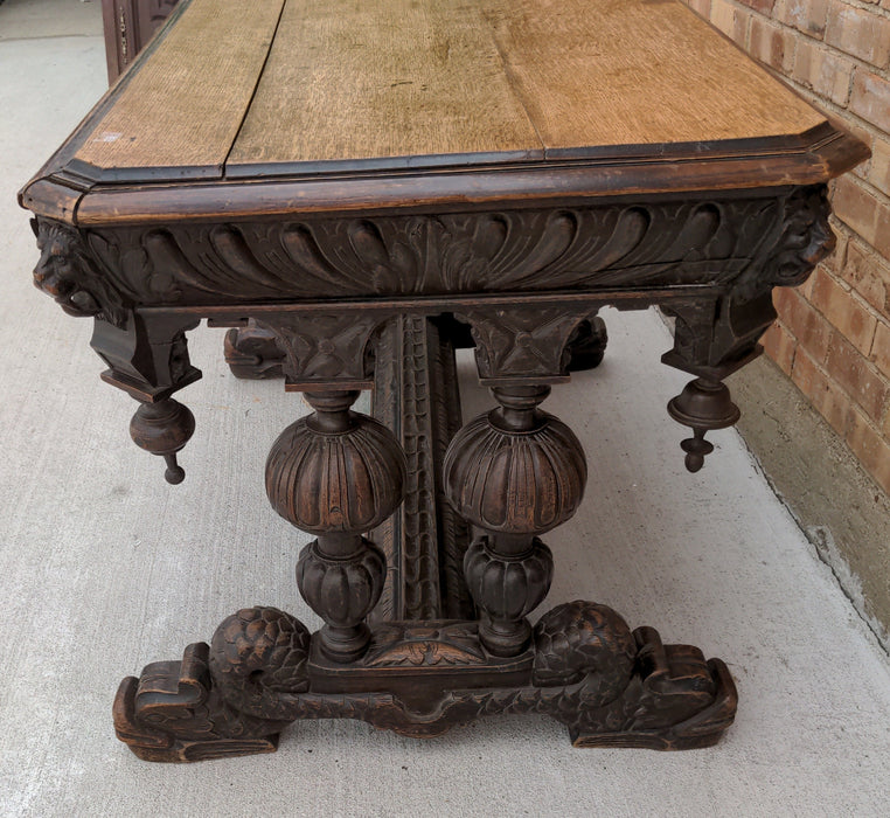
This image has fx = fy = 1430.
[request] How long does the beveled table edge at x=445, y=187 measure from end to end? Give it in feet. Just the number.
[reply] 2.5
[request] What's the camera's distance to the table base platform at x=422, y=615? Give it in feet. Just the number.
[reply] 5.8
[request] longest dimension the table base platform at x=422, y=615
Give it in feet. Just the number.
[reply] 2.3
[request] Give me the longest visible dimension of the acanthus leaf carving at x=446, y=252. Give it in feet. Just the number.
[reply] 2.1
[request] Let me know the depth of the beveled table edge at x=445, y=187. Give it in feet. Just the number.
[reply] 4.3
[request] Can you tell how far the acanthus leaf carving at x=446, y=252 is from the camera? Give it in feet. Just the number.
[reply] 4.4
